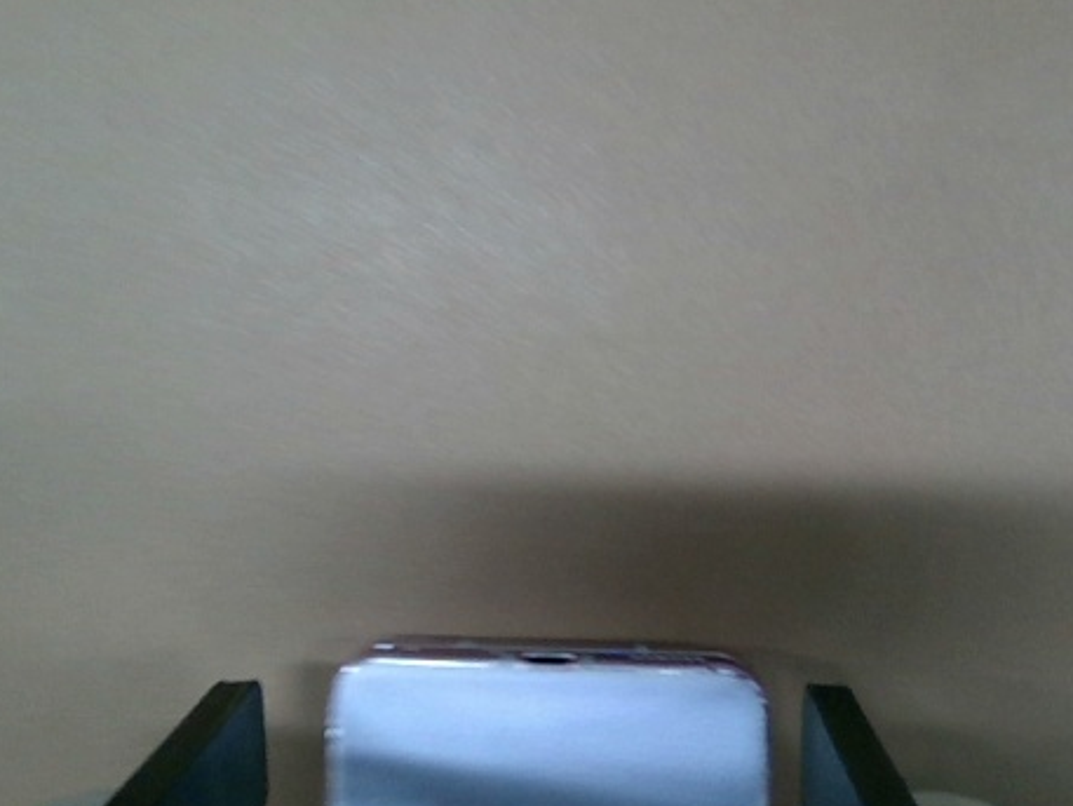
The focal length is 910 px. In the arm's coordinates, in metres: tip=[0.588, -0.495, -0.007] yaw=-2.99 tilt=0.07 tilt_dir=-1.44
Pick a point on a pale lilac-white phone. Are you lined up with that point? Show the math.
Pale lilac-white phone: at (515, 778)
Spot straight below the gripper: (534, 704)
Error right in the picture ≈ -0.002 m
Error up in the picture ≈ -0.003 m
Picture right, in the arm's axes = (cos(yaw), sin(yaw)) = (cos(-2.99), sin(-2.99)) = (-0.989, -0.151)
Picture up, in the arm's axes = (-sin(yaw), cos(yaw)) = (0.151, -0.989)
Move = error right * picture right + error up * picture up = -0.002 * (-0.989, -0.151) + (-0.003) * (0.151, -0.989) = (0.002, 0.003) m
New position = tip + move = (0.588, -0.495) + (0.002, 0.003) = (0.590, -0.492) m
Distance to move = sqrt(0.002^2 + 0.003^2) = 0.004 m
Lined up (within 0.02 m)? 0.004 < 0.02, so yes
